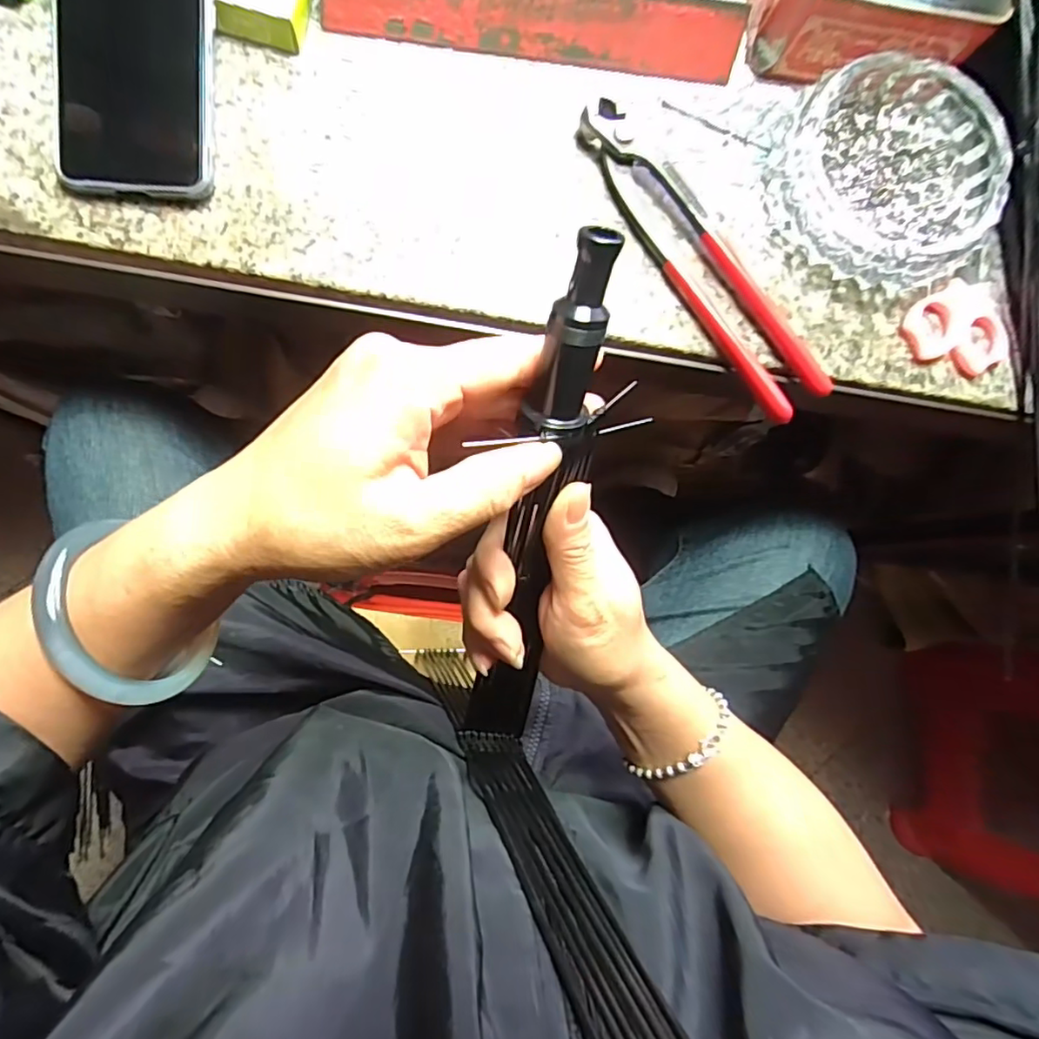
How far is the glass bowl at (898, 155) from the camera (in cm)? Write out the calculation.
Edges: (786, 156), (1013, 156)
True size ≈ 12.5 cm
Size in the image = 1013 - 786 = 227 px
Focal length ≈ 590 px
Depth = focal length · true size / size in the image = 590 · 12.5 / 227 = 32.5 cm
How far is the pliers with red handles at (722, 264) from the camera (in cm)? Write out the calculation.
Edges: (595, 103), (815, 395)
True size ≈ 20.0 cm
Size in the image = √((815 - 595)² + (395 - 103)²) = 366 px
Depth = focal length · true size / size in the image = 590 · 20.0 / 366 = 32.2 cm
